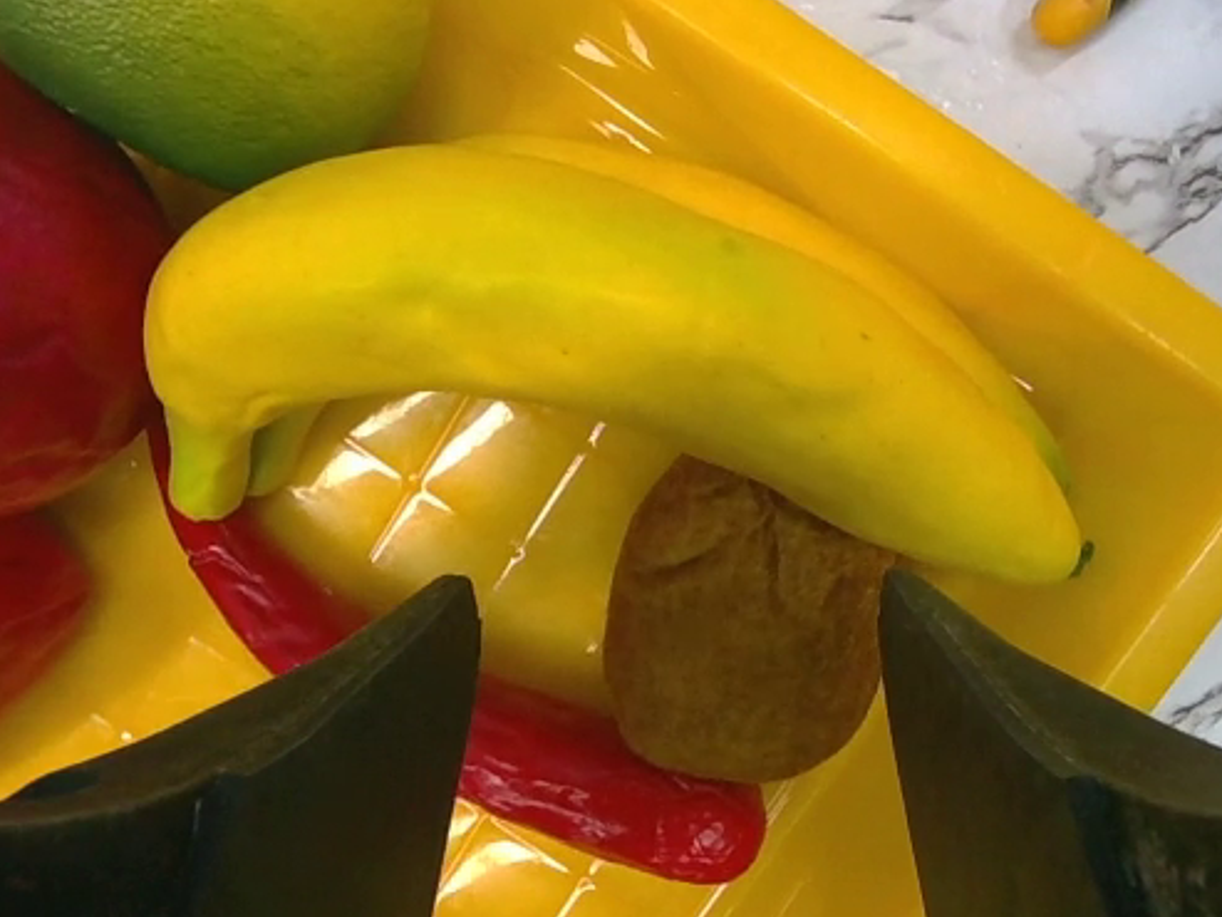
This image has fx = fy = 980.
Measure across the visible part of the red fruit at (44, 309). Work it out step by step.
Actual size ≈ 6.4 cm
Endpoints: (44, 100), (44, 501)
Size in pixels = 501 - 100 = 401 px
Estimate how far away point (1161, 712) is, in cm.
21.3
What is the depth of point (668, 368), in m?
0.13
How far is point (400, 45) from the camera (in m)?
0.15
